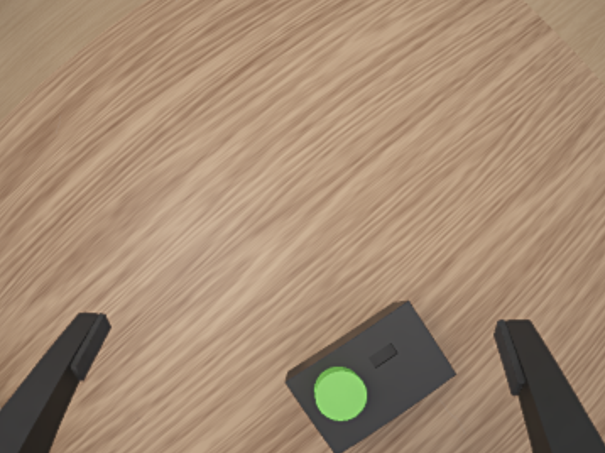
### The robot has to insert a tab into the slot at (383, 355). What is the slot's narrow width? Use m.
0.007

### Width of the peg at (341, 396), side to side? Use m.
0.023

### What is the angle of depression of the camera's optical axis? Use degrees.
79

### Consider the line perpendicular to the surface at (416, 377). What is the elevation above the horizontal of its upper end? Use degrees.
90

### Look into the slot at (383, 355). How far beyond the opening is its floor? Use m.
0.003

